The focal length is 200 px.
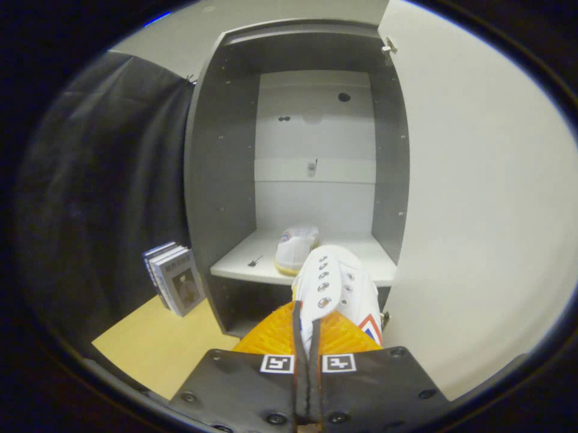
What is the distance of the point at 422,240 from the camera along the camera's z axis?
0.203 meters

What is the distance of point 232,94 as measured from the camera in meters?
0.357

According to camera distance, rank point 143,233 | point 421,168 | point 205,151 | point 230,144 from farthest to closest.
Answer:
point 143,233, point 230,144, point 205,151, point 421,168

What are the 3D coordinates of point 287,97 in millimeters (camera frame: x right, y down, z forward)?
(-15, -412, 491)

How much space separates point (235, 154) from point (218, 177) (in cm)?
9.7

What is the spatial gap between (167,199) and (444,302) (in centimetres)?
100.1

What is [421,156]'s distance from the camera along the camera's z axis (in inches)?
8.10

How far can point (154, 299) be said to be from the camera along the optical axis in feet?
1.959

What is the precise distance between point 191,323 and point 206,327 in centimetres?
6.1

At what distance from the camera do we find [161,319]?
0.494m

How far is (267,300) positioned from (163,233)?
620 millimetres

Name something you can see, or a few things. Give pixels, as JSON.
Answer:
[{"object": "white lace-up canvas shoe", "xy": [336, 288]}]

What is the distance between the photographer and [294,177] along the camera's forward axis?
539 millimetres

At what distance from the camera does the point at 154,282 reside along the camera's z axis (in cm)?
51.7

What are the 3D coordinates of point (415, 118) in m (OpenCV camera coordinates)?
(0.173, -0.164, 0.202)

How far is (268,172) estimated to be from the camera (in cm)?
55.0

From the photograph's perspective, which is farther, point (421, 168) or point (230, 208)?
point (230, 208)

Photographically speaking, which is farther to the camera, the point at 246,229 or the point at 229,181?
the point at 246,229
